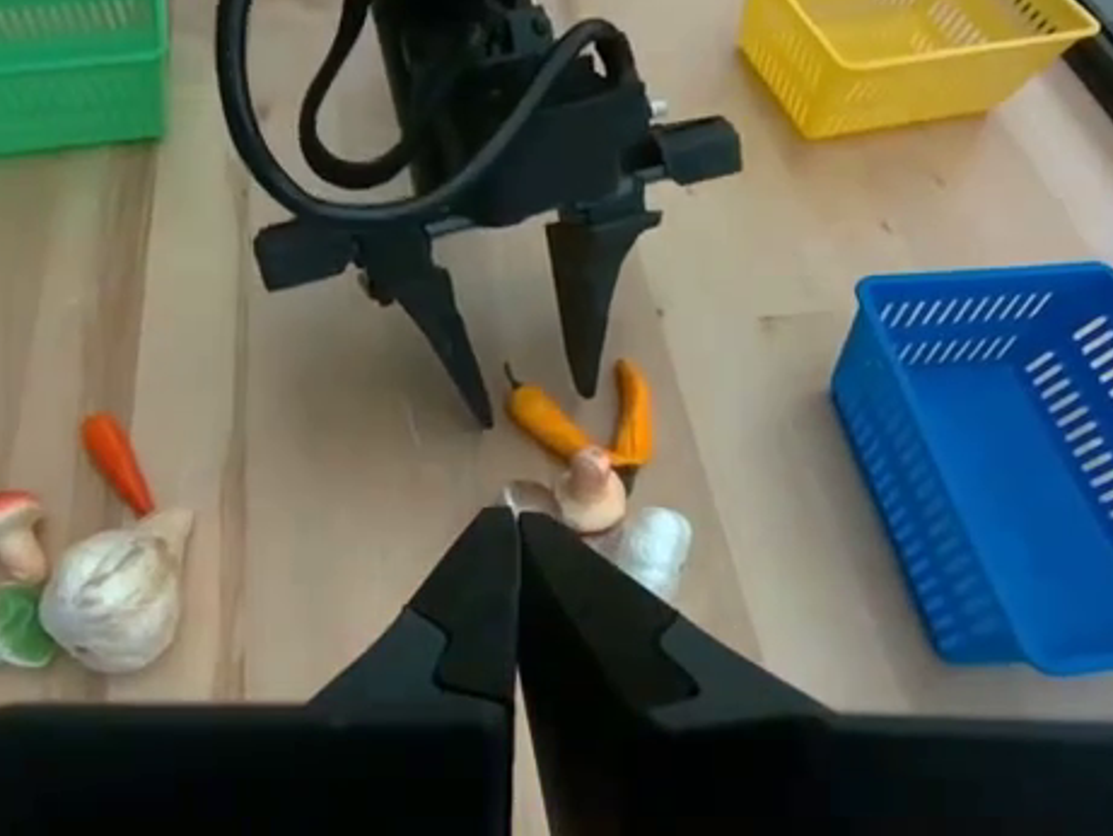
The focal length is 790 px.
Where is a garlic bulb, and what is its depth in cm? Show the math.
Location: (114, 585)
Opposite edges: (101, 669), (121, 530)
Size in the image = √((121 - 101)² + (669 - 530)²) = 140 px
True size ≈ 4.5 cm
Distance from the camera = focal length × true size / size in the image = 790 × 4.5 / 140 = 25.4 cm
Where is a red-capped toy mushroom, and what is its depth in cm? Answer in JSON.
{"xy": [1, 520], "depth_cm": 27.5}
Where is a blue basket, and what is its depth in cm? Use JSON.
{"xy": [1020, 399], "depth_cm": 34.3}
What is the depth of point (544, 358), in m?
0.349
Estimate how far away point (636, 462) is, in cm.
31.3
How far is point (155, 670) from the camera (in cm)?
27.6
